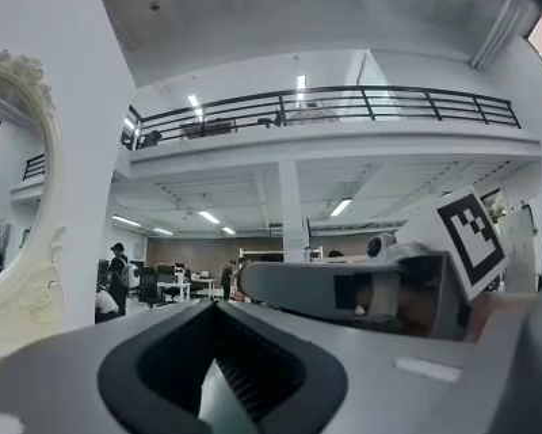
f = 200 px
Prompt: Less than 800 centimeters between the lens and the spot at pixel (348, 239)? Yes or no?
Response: yes

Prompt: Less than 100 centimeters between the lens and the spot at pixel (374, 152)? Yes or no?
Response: no

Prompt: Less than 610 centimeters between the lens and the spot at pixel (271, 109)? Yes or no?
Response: yes

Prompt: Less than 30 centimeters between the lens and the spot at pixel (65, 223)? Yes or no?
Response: no

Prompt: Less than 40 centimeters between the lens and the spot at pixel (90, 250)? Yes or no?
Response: no

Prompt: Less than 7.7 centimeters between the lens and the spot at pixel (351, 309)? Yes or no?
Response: no

